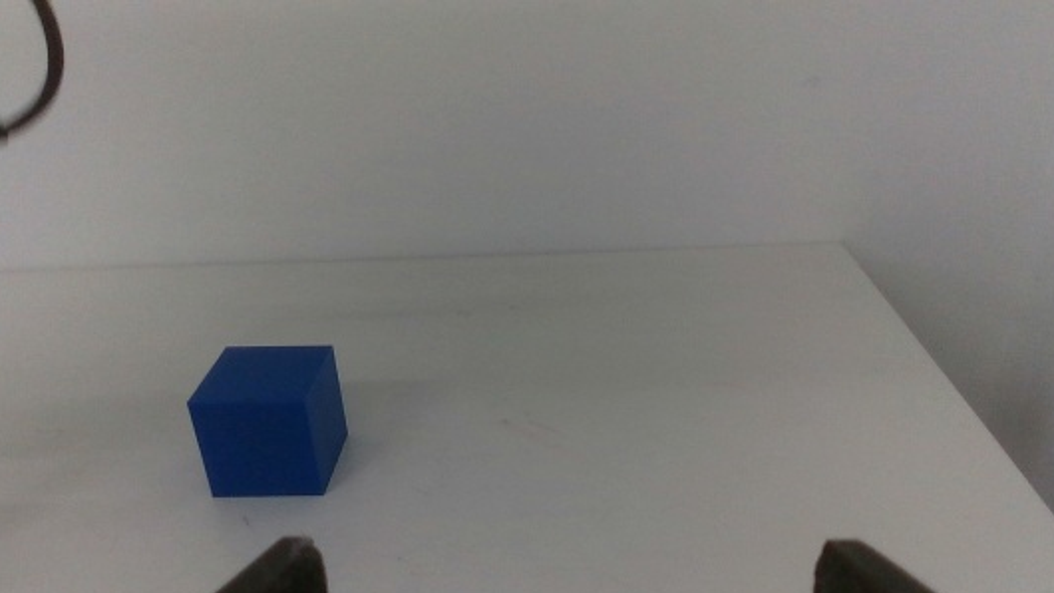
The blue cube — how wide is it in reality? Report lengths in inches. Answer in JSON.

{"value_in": 2.8}

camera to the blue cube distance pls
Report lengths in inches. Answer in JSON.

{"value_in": 15.4}

